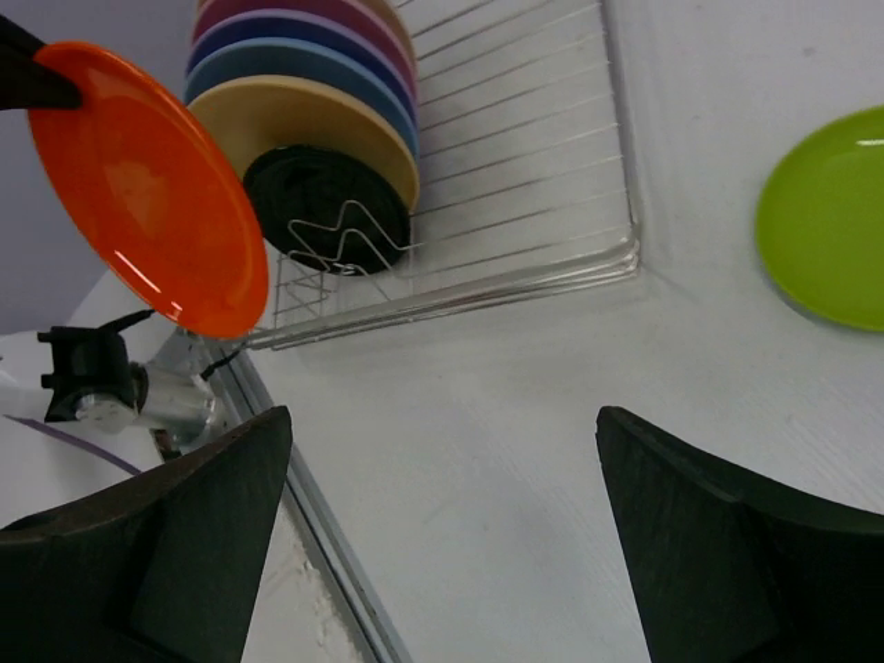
Prompt: Answer farther or closer: relative to the camera, which way must the rack at x=522, y=217 move to reach the orange plate at x=145, y=185?
Response: Closer

Prompt: To get to the orange plate at x=145, y=185, which way along the depth axis does the black plate at x=299, y=183 move, closer to the camera or farther from it?
Response: Closer

Prompt: Is the black plate at x=299, y=183 less broad than 6cm? Write 1 for yes and 0 for no.
Response: 0

Prompt: For the lime green plate at x=821, y=206, the stationary target, which direction must the tan plate at x=253, y=116 be moved horizontally in the image?
Response: Right

Prompt: Relative to the rack at x=522, y=217, which way is the tan plate at x=253, y=116 in the photo: right or left?
Response: Left

Prompt: which direction does the orange plate at x=145, y=185 need to be dragged to reach the black plate at x=299, y=183, right or left?
Response: Right

